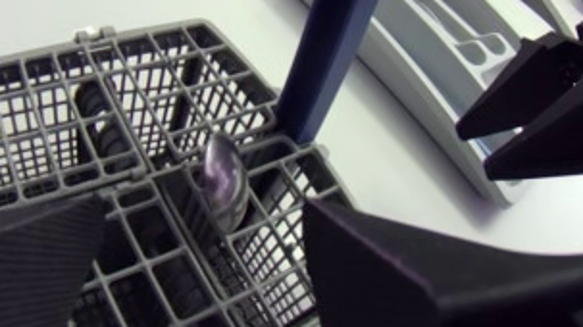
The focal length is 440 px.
Is the surface at (160, 35) less than 0.08 meters out from the lens? Yes or no?
=> No.
For this image, determine the depth of the surface at (12, 224).
=> About 0.065 meters.
Find the depth of the surface at (539, 85).
=> About 0.239 meters.
Does the gap between the lens and the surface at (366, 289) exceed 0.1 meters? Yes or no?
=> No.
